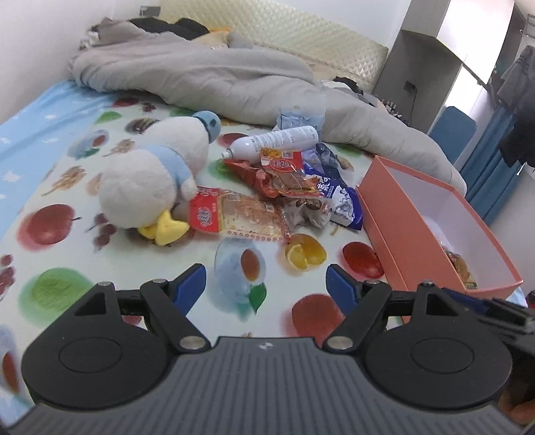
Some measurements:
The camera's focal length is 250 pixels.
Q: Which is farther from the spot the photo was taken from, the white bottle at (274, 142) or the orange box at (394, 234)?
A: The white bottle, I'd say.
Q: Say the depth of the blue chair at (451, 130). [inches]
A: Roughly 57.3 inches from the viewpoint.
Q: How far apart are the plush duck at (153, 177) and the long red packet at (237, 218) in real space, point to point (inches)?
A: About 6.0 inches.
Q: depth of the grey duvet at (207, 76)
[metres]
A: Around 0.591 metres.
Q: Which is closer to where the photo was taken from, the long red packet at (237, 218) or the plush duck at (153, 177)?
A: The plush duck is in front.
